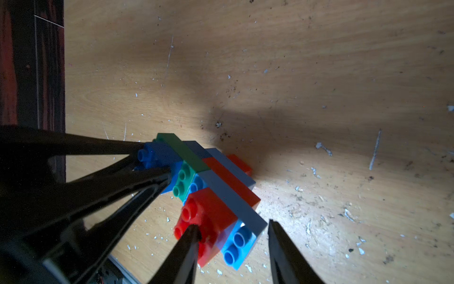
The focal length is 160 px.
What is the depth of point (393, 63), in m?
0.124
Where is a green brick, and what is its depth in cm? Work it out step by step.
Pixel: (186, 174)
Edge pixels: (177, 197), (189, 165)
Apparent size = sqrt((189 - 177)**2 + (197 - 165)**2) = 34 px
Real size ~ 2.9 cm
Depth = focal length * real size / apparent size = 160 * 2.9 / 34 = 13.6 cm
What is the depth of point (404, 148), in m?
0.123
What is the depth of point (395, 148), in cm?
12.6
